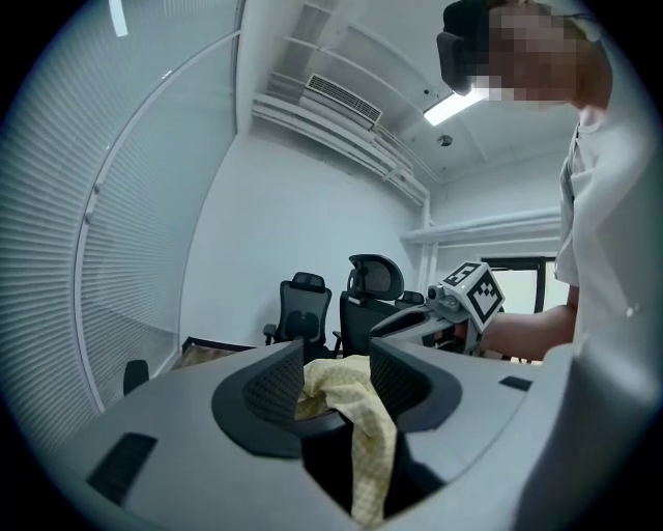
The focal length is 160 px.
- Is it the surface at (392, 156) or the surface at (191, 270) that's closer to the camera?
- The surface at (191, 270) sits closer.
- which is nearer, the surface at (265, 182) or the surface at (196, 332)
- That's the surface at (196, 332).
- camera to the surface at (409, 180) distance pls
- It's 2.18 metres away.
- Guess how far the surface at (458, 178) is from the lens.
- Maybe 2.17 metres.
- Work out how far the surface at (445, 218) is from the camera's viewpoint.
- The depth is 2.31 metres.
